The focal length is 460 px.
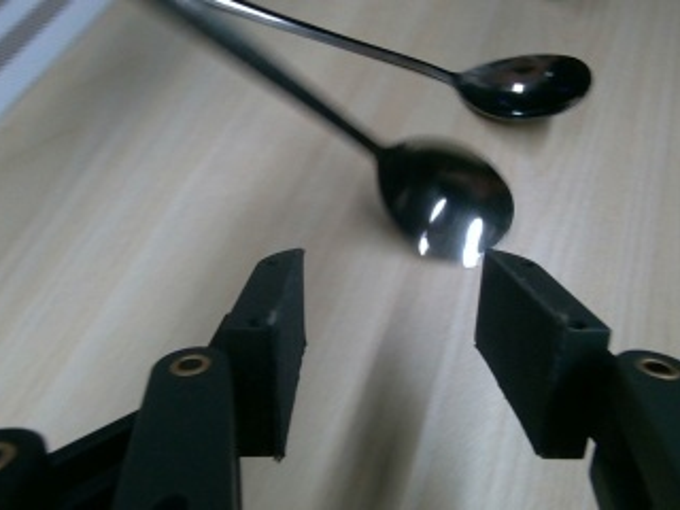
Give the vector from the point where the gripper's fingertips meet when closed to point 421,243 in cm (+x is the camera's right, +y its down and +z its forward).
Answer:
(1.4, -1.1, 3.9)

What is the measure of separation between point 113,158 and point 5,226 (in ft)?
0.135

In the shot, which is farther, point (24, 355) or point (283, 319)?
point (24, 355)

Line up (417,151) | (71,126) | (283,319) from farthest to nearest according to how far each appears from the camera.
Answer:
(71,126) > (417,151) > (283,319)

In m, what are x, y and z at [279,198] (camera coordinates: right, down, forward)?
(-0.022, -0.020, 0.166)

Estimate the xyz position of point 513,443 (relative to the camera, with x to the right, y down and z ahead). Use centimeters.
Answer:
(5.1, 5.6, 13.4)

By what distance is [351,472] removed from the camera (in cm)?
12.9

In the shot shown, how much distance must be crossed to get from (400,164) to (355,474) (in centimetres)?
9.5

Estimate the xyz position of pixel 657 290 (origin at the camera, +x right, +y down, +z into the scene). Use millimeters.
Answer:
(112, 12, 158)

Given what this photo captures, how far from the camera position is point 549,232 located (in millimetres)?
166

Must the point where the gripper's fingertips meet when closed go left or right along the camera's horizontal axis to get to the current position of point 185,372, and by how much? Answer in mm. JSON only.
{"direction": "left", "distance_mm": 34}

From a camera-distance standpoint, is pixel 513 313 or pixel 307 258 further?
pixel 307 258

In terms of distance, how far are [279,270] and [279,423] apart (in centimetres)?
2.9

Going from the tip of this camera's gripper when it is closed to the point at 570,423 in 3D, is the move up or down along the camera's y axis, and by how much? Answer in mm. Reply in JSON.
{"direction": "down", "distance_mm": 20}

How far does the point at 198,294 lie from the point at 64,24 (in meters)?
0.139

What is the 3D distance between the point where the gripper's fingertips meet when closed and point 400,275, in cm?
4.3

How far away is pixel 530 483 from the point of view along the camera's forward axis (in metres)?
0.130

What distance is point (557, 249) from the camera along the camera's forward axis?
0.533ft

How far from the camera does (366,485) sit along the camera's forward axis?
12.8 cm

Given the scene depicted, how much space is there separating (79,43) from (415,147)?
148 mm

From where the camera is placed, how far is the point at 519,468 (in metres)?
0.131

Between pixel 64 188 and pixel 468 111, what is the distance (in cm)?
15.5

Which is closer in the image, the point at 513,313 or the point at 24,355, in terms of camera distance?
the point at 513,313

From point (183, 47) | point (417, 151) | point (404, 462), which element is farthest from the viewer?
point (183, 47)

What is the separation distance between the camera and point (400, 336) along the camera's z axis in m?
0.146

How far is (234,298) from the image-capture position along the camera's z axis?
14.9cm

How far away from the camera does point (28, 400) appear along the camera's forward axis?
0.438 ft
